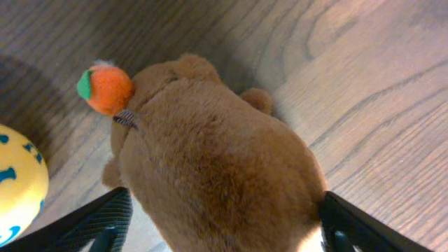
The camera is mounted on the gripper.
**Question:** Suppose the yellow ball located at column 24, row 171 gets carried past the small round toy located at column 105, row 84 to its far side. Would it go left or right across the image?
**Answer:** right

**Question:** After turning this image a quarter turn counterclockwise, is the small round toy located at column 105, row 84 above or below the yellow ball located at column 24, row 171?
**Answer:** above

